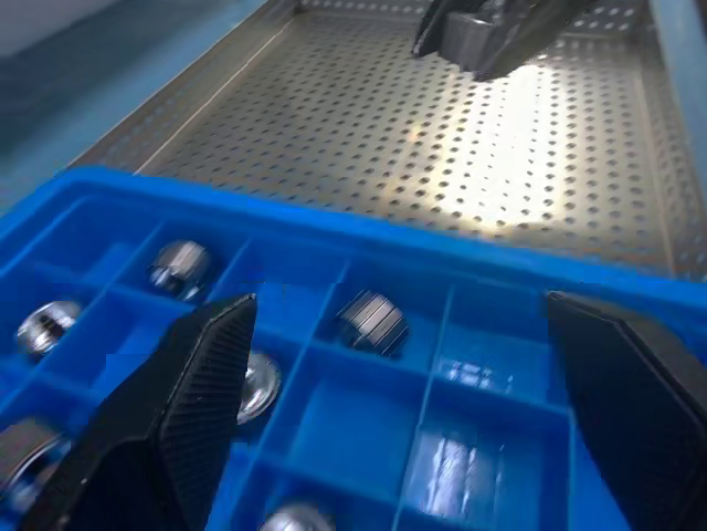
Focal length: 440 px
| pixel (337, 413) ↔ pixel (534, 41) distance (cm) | 18.5 |
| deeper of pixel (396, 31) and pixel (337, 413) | pixel (396, 31) |
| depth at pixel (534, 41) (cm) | 17.9 |
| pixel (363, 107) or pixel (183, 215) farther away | pixel (363, 107) |
